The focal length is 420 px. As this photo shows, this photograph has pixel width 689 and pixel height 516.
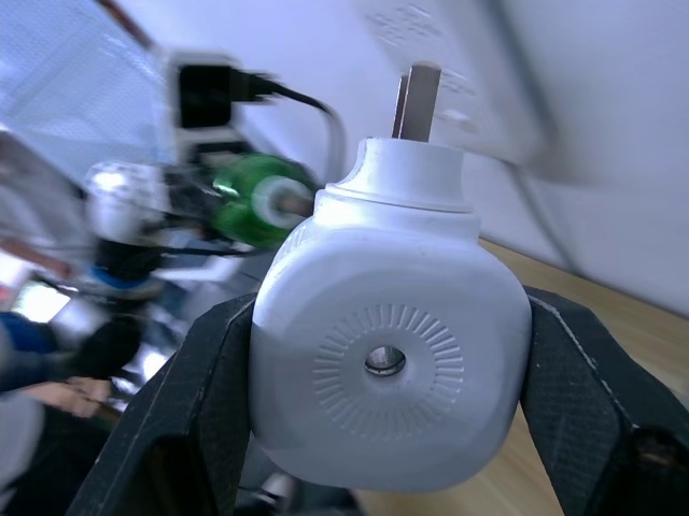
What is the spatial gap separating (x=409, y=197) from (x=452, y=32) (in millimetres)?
170

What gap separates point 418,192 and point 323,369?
0.039 m

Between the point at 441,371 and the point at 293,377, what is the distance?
0.096ft

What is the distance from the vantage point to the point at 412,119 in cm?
8.7

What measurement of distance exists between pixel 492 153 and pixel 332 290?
0.747 feet

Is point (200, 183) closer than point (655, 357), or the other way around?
point (200, 183)

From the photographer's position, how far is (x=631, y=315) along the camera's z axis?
0.339m

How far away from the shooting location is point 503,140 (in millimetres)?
251

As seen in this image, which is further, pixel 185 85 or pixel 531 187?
pixel 531 187

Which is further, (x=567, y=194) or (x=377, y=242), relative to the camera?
(x=567, y=194)

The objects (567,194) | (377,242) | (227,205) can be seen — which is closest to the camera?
(377,242)

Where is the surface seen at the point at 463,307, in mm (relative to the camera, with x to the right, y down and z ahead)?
(22, 9, 79)

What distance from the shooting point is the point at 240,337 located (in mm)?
82

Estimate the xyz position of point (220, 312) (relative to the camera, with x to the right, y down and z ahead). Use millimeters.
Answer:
(-26, 11, 85)

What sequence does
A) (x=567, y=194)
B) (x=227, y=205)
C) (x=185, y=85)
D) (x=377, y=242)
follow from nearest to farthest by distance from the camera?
(x=377, y=242) → (x=227, y=205) → (x=185, y=85) → (x=567, y=194)

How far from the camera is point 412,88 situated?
86mm

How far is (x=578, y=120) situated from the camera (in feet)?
0.774

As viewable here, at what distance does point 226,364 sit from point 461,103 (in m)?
0.227

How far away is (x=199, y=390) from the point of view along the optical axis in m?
0.062

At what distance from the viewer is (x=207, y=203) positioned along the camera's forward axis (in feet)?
0.667

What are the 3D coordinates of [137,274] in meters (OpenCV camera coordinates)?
(-0.177, 0.014, 0.349)

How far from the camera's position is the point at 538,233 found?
383mm
